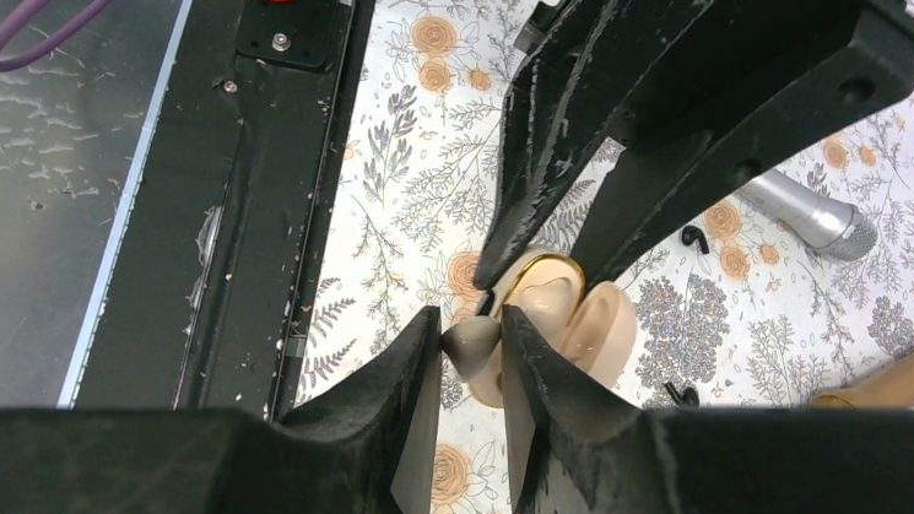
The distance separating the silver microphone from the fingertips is 0.436 metres.
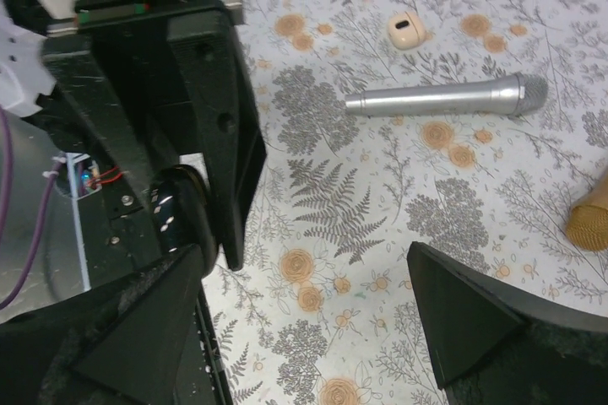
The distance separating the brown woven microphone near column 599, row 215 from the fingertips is 0.357 metres.
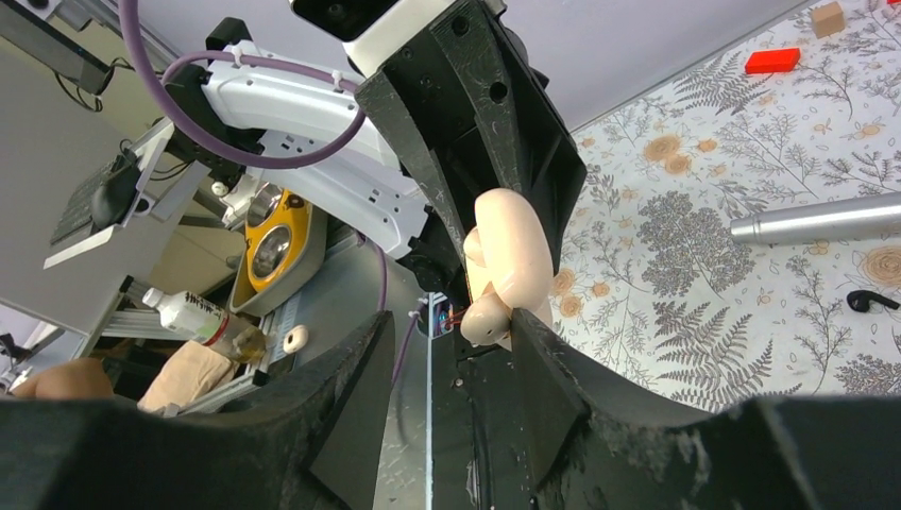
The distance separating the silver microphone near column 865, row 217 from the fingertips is 0.417 metres.
